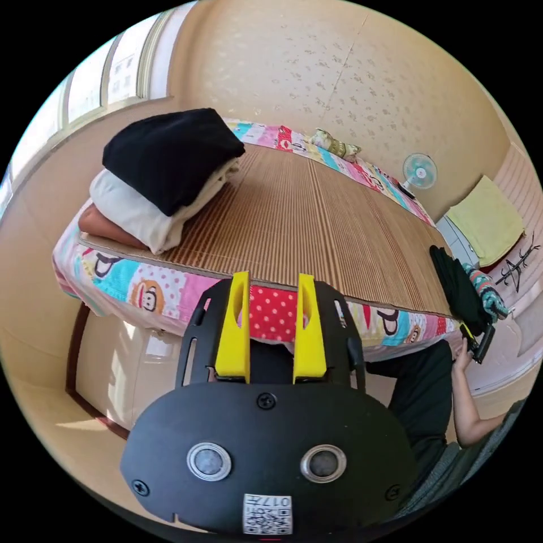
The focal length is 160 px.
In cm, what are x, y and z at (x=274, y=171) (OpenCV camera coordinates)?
(0.1, -51.9, 68.9)

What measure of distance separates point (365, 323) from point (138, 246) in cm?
64.0

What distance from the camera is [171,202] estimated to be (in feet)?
0.913

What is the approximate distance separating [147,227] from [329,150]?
1.721 metres

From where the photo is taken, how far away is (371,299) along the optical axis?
16.85 inches

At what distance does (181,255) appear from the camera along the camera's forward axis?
1.156 ft

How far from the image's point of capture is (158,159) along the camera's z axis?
0.231 metres

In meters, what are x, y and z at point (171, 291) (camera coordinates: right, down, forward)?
(-0.223, 0.029, 0.306)

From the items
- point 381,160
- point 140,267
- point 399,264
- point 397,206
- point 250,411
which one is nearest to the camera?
point 250,411

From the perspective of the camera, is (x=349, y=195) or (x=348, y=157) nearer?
(x=349, y=195)

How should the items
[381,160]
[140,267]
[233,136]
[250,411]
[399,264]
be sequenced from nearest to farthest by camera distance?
[250,411] → [140,267] → [233,136] → [399,264] → [381,160]

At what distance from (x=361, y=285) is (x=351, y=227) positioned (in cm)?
27.8

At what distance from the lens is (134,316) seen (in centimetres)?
30.5

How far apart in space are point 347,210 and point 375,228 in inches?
6.70

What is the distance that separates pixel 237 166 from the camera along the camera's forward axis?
0.514m

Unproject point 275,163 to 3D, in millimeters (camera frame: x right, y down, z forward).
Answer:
(8, -627, 751)

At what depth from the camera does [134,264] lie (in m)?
0.304

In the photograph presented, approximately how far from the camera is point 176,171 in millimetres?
276

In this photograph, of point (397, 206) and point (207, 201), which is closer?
point (207, 201)

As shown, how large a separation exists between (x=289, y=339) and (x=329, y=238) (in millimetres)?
355

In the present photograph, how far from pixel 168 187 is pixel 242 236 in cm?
23.0

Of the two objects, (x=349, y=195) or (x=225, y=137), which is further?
(x=349, y=195)

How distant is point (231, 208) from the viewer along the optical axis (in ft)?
1.578
